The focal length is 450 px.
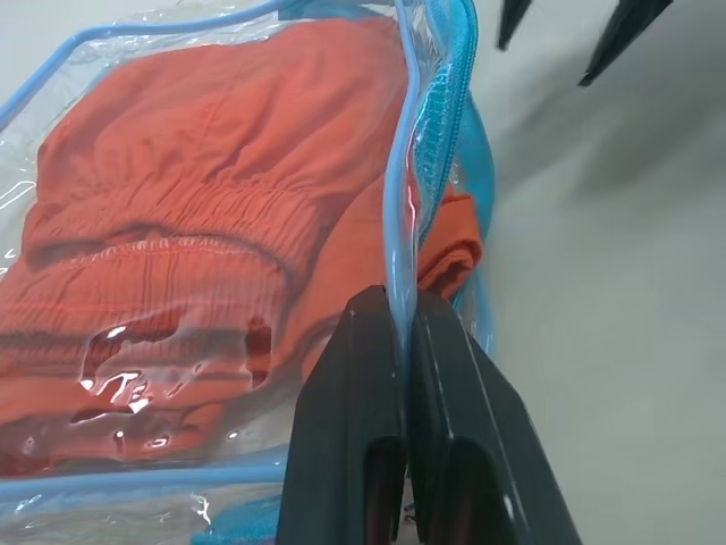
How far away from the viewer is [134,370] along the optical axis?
138 millimetres

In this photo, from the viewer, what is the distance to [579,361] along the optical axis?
136 mm

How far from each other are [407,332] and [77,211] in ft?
0.49

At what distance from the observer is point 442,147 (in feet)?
0.35

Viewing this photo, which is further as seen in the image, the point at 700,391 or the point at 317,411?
the point at 700,391

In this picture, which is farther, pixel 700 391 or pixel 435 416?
pixel 700 391

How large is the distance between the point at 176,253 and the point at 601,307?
0.459ft

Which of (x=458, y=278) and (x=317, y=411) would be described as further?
(x=458, y=278)

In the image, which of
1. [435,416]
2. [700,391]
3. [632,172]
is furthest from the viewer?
[632,172]

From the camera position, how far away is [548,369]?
13.7 centimetres

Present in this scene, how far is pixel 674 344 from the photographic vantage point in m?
0.13

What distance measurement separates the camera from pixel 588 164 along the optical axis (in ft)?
0.59

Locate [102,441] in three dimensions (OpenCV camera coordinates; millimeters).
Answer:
(-77, 49, 131)

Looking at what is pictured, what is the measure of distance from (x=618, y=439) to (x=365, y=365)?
0.310 ft

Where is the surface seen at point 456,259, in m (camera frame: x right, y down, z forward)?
(0.028, -0.004, 0.134)

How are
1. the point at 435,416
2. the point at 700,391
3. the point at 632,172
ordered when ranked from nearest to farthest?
1. the point at 435,416
2. the point at 700,391
3. the point at 632,172

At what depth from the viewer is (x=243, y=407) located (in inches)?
5.35

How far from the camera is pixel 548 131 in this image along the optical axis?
0.646ft

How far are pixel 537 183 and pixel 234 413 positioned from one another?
14.3 centimetres

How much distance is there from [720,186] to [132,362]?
21.1 cm

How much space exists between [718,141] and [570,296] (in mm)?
94

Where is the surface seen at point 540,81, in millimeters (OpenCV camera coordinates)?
(86, -94, 216)

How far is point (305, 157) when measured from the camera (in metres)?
0.16
